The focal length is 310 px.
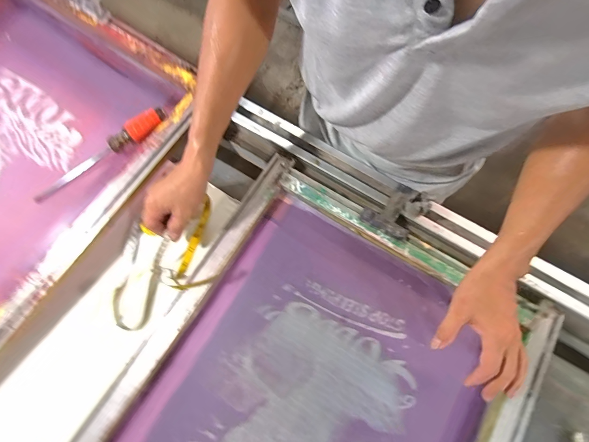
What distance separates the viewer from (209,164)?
0.44m

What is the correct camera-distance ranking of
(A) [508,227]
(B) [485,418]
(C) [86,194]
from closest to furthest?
(A) [508,227], (B) [485,418], (C) [86,194]

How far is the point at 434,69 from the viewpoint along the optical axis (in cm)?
27.0

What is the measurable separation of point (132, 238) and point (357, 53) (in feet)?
1.46

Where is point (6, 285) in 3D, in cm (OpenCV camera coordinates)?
(-44.8, 10.0, 48.2)

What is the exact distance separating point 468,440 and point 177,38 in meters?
1.89

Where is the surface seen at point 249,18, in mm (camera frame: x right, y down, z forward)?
(-57, -256, 391)

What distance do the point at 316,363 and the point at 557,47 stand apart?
457 millimetres

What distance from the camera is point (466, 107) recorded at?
306mm

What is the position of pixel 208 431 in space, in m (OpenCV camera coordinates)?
(-0.124, 0.303, 0.446)

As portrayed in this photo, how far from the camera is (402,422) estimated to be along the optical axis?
0.45 meters

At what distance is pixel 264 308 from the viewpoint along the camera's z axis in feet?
1.66

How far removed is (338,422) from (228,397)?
16.7 cm

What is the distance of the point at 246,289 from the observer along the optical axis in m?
0.51

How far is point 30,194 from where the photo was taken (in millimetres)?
499

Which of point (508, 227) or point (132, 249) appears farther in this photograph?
point (132, 249)

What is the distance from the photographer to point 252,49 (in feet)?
1.36

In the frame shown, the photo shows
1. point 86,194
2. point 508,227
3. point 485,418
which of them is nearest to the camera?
point 508,227

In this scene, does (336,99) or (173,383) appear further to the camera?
(173,383)

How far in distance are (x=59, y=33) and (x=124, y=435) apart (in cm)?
69.1

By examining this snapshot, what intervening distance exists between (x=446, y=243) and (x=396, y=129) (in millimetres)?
267

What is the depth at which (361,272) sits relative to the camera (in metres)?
0.52
